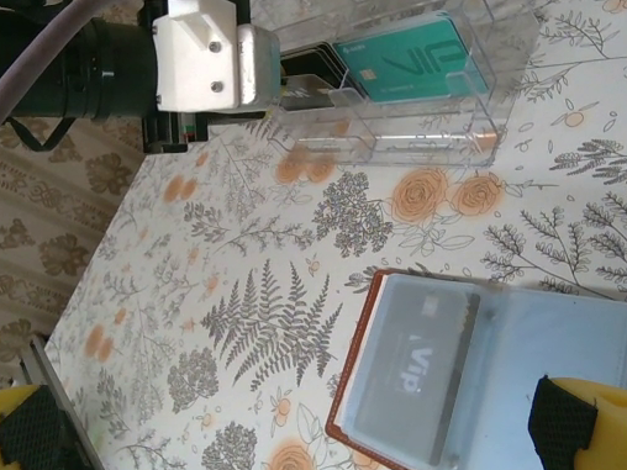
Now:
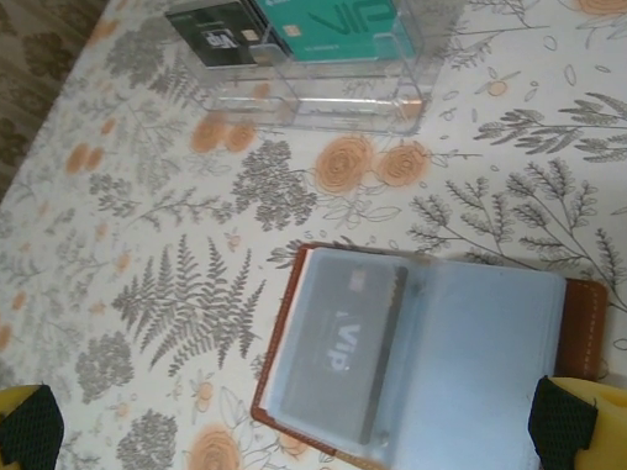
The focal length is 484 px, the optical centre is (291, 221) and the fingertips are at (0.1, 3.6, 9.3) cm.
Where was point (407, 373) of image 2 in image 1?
[479, 397]
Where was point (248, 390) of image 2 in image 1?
[324, 407]
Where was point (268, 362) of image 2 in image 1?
[343, 381]
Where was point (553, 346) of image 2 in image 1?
out of view
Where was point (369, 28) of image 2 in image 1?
[442, 69]
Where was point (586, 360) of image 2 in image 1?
out of view
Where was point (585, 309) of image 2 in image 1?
out of view
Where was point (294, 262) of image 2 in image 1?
[370, 287]
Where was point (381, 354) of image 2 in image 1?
[452, 377]
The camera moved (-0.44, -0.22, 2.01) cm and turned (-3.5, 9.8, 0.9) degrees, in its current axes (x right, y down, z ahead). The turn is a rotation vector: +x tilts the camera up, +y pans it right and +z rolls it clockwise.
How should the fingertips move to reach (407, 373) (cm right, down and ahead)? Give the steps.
Same point in image 1: (479, 397)
Lens distortion: small
With the camera's turn undone = (479, 397) rotated by (3.5, -9.8, -0.9) degrees = (388, 354)
Disparity in x = 388 - 407 = -19 px
Pixels from centre = 388 - 291 = 97 px
Depth = (focal length * move right - pixels from centre * move ahead) / disparity = (484 * (-0.44) - 97 * 2.01) / (-19) = (-212.96 - 194.97) / (-19) = -407.93 / (-19) = 21.5 cm
Right of the camera = (x - centre x) * depth / focal length = (407 - 291) * 21.5 / 484 = 5.2 cm
Down from the camera = (y - centre y) * depth / focal length = (373 - 221) * 21.5 / 484 = 6.8 cm
Offset = (right, down, depth) - fingertips = (5.2, 6.8, 21.5) - (0.1, 3.6, 9.3) = (5.1, 3.2, 12.2) cm
Would the fingertips close on that exact spot? no
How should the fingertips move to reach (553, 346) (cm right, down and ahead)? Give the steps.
Same point in image 1: out of view, so can't triangulate
Estimated depth: about 18.2 cm
Right of the camera = (x - centre x) * depth / focal length = (553 - 291) * 18.2 / 484 = 9.9 cm
Down from the camera = (y - centre y) * depth / focal length = (346 - 221) * 18.2 / 484 = 4.7 cm
Offset = (right, down, depth) - fingertips = (9.9, 4.7, 18.2) - (0.1, 3.6, 9.3) = (9.8, 1.1, 8.9) cm
Would the fingertips close on that exact spot? no
